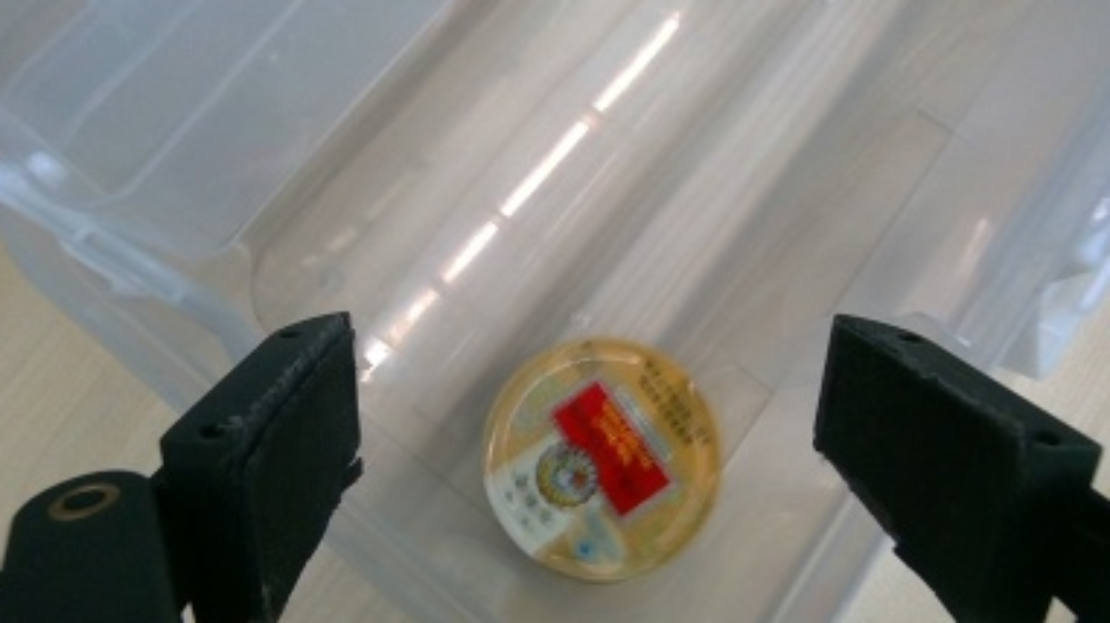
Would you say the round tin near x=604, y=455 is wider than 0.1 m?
No.

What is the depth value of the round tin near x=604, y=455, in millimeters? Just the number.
179

